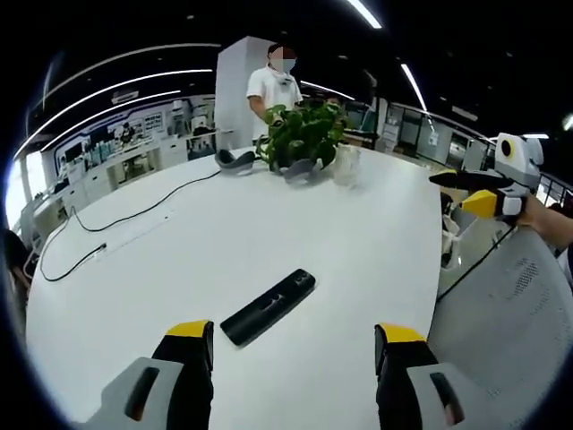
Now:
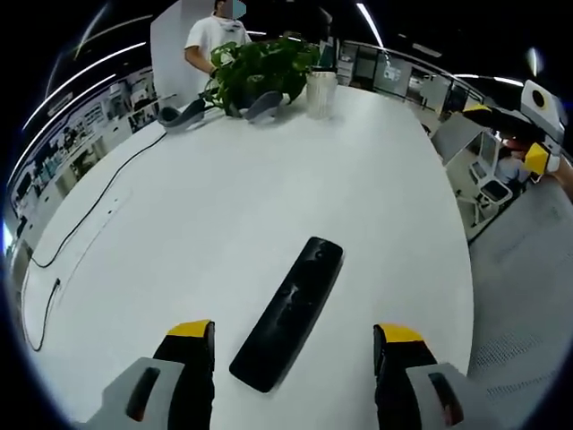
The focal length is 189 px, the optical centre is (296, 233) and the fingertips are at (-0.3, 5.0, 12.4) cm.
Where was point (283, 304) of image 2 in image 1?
[271, 302]
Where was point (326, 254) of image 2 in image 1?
[303, 280]
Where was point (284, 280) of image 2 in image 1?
[271, 289]
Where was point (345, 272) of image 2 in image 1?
[314, 295]
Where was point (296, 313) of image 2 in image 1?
[272, 308]
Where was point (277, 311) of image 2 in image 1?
[264, 304]
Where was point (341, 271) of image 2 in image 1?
[312, 294]
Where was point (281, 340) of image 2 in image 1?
[257, 321]
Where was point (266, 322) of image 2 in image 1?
[252, 308]
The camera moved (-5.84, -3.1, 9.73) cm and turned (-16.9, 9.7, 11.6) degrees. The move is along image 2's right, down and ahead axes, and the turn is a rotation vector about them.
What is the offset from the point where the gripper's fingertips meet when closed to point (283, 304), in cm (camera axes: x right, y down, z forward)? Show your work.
In image 1: (271, 302)
Lens distortion: small
With the camera's turn undone = (271, 302) rotated by (16.9, -9.7, -11.6) degrees = (249, 251)
Parallax in y = 251 − 304 = -53 px
Pixels from centre = 251 − 233 = 18 px
Depth = (focal length × move down − pixels from centre × move ahead) / parallax = (189 × (-3.1) − 18 × 9.73) / (-53) = (-585.9 − 175.14) / (-53) = -761.04 / (-53) = 14.4 cm
Right of the camera ≈ -1.0 cm
Down from the camera ≈ 5.7 cm
Offset = (right, down, depth) − fingertips = (-1.0, 5.7, 14.4) − (-0.3, 5.0, 12.4) = (-0.7, 0.7, 2.0) cm
Between the fingers? no
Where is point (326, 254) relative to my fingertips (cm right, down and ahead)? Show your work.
In image 1: (303, 280)
Lens distortion: small
With the camera's turn undone = (303, 280) rotated by (16.9, -9.7, -11.6) degrees = (275, 225)
Parallax in x = 275 − 326 = -51 px
Pixels from centre = 275 − 296 = -21 px
Depth = (focal length × move right − pixels from centre × move ahead) / parallax = (189 × (-5.84) − (-21) × 9.73) / (-51) = (-1103.76 − (-204.33)) / (-51) = -899.43 / (-51) = 17.6 cm
Right of the camera = (x − centre x) × depth / focal length = (326 − 296) × 17.6 / 189 = 2.8 cm
Down from the camera = (y − centre y) × depth / focal length = (254 − 233) × 17.6 / 189 = 2.0 cm
Offset = (right, down, depth) − fingertips = (2.8, 2.0, 17.6) − (-0.3, 5.0, 12.4) = (3.1, -3.0, 5.2) cm
Between the fingers? no
